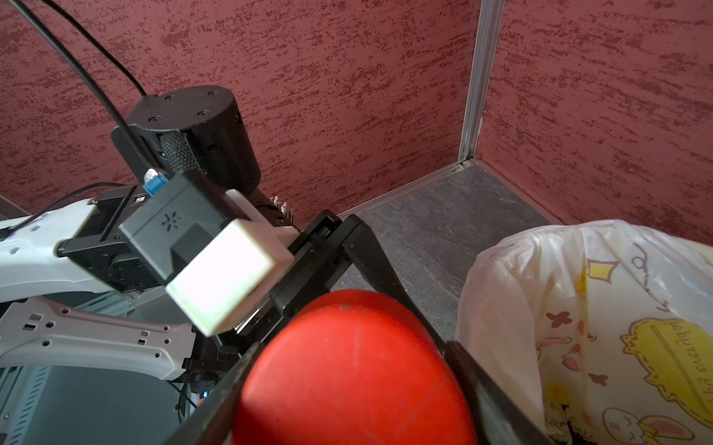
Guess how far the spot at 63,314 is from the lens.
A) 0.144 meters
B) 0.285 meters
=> B)
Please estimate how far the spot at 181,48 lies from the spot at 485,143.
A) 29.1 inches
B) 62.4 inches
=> A)
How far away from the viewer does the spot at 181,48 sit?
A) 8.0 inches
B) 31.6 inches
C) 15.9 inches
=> C)
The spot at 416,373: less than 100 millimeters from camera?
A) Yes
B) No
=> A)
